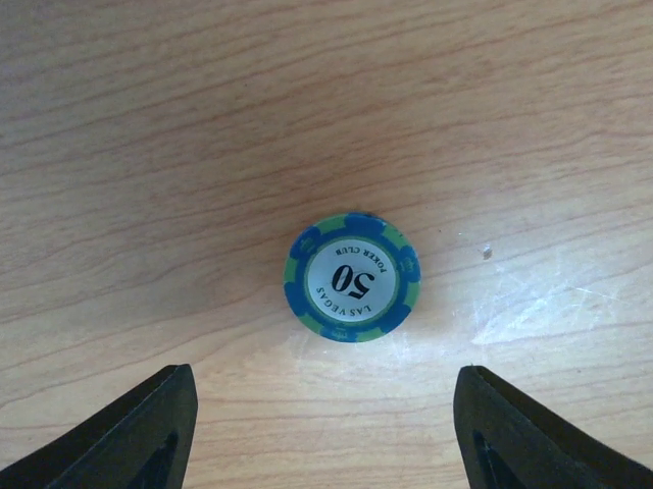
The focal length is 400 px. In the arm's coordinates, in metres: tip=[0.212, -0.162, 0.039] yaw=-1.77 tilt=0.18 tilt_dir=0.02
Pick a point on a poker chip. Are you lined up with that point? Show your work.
Poker chip: pixel (352, 275)
Going straight down, the gripper lands at: (329, 337)
Offset right in the image ≈ 0.007 m
Offset up in the image ≈ 0.020 m
Image right, in the arm's axes = (cos(yaw), sin(yaw)) = (cos(-1.77), sin(-1.77)) = (-0.198, -0.980)
Image up, in the arm's axes = (-sin(yaw), cos(yaw)) = (0.980, -0.198)
Move = offset right × image right + offset up × image up = 0.007 × (-0.198, -0.980) + 0.020 × (0.980, -0.198) = (0.018, -0.011) m
New position = tip + move = (0.212, -0.162) + (0.018, -0.011) = (0.230, -0.173) m
Length of the move = √(0.018² + (-0.011)²) = 0.021 m
Lined up (within 0.02 m)? 0.021 ≥ 0.02, so no
